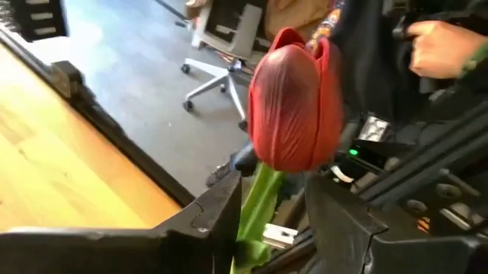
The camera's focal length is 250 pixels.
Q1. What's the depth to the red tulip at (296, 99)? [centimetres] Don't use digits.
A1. nine centimetres

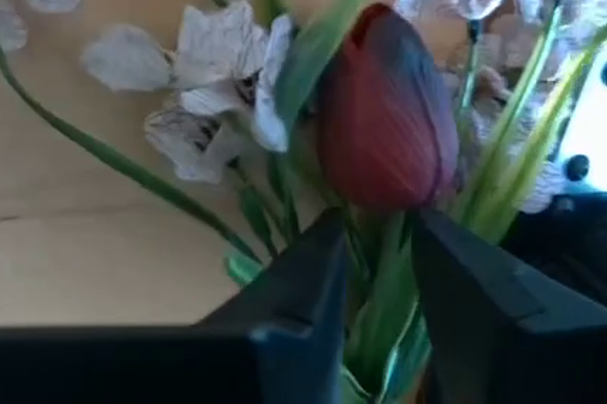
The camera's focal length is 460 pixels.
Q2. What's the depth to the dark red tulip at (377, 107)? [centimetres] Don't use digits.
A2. ten centimetres

